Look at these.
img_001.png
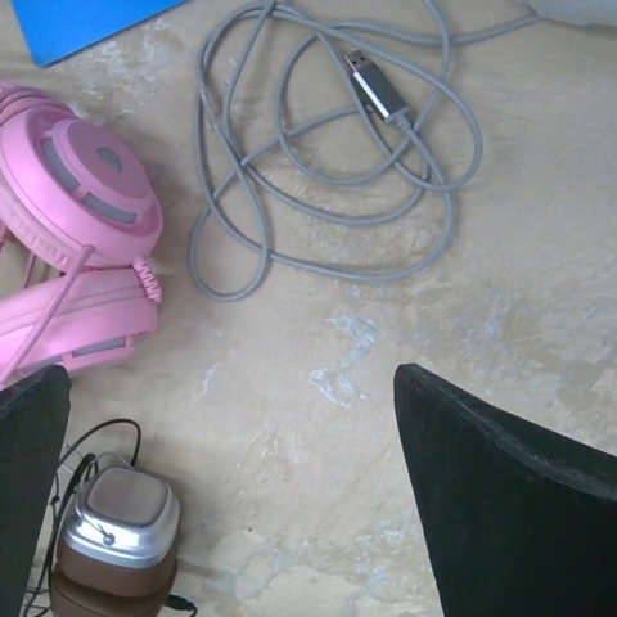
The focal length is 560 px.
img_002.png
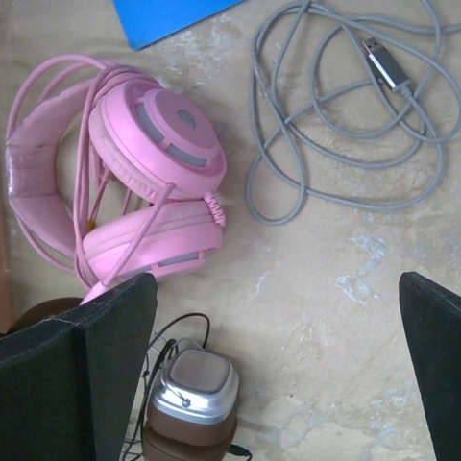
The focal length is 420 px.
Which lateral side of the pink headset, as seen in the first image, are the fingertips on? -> right
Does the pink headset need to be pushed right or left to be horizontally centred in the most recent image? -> right
